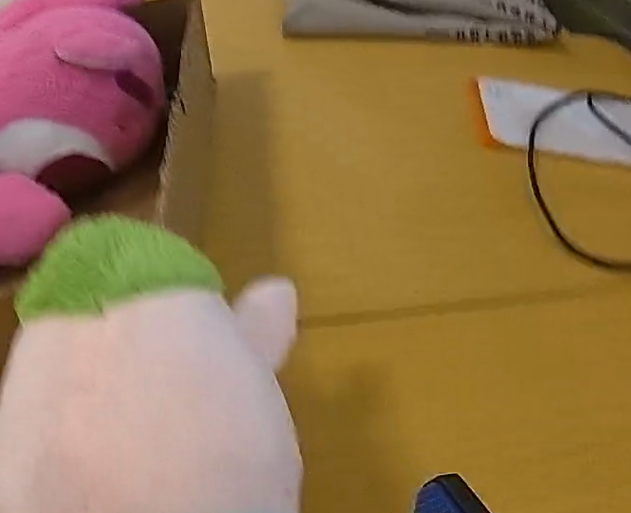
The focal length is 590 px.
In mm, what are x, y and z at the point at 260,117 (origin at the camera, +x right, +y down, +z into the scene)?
(-39, -107, 440)

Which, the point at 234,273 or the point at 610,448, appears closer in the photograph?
the point at 610,448

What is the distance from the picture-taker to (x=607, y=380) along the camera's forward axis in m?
0.25

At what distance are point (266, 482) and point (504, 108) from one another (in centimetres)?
38.8

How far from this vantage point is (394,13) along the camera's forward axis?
22.25 inches

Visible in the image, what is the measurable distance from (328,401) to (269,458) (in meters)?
0.12

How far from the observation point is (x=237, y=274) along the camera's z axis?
31.0cm

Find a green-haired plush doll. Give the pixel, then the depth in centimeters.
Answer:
(149, 507), 11.9 centimeters

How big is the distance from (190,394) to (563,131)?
1.245ft

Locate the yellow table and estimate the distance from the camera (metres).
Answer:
[468,374], 0.259 metres

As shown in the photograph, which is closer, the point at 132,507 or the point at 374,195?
the point at 132,507

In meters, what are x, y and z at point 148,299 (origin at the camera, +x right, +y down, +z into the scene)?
(-0.044, 0.011, 0.148)

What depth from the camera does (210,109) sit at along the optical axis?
0.42m

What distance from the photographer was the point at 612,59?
1.775 feet

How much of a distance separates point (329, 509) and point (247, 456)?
9.7 cm

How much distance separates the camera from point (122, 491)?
120mm

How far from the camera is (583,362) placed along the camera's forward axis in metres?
0.26

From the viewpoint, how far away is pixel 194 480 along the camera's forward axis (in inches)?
4.88

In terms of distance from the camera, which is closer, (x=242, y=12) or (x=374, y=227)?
(x=374, y=227)
